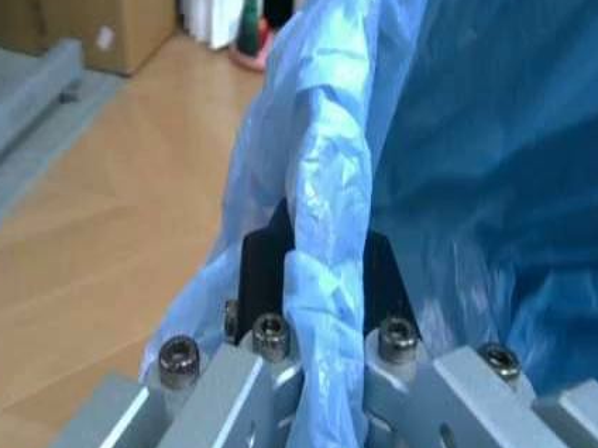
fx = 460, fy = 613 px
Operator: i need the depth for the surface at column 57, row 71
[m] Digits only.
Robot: 1.035
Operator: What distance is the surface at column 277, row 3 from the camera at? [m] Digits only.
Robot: 1.667
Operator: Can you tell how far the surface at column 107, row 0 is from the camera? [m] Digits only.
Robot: 1.136
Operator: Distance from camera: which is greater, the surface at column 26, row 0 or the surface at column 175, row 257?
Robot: surface at column 26, row 0
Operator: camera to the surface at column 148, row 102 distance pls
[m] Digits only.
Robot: 1.157
